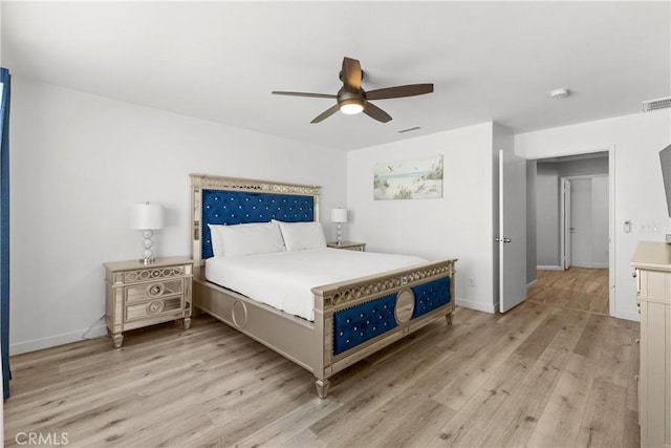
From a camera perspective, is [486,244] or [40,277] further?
[486,244]

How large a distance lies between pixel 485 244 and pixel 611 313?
5.34 ft

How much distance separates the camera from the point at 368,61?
7.63 feet

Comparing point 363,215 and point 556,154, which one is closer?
point 556,154

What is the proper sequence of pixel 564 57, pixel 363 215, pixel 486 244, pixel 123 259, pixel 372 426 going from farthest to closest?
1. pixel 363 215
2. pixel 486 244
3. pixel 123 259
4. pixel 564 57
5. pixel 372 426

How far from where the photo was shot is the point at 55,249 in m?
2.84

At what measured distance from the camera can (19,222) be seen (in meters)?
2.67

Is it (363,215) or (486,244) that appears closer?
(486,244)

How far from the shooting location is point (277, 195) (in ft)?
14.8

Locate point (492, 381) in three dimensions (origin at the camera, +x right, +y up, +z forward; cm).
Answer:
(118, -118, 227)

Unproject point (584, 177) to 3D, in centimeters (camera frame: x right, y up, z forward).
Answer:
(549, 102, 666)

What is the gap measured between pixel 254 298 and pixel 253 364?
0.54 meters

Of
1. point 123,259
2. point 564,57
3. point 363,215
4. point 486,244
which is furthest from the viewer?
point 363,215

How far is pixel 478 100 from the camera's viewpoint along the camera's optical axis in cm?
312

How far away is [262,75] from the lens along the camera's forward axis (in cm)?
257

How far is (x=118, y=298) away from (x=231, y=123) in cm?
239

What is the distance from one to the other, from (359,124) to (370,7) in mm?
2228

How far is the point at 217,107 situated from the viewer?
11.0 ft

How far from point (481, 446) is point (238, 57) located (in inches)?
117

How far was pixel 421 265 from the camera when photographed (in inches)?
116

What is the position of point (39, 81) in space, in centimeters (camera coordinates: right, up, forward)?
(-269, 129, 274)

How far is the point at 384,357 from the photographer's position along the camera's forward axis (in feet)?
8.73

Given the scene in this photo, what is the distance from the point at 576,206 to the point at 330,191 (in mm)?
6017
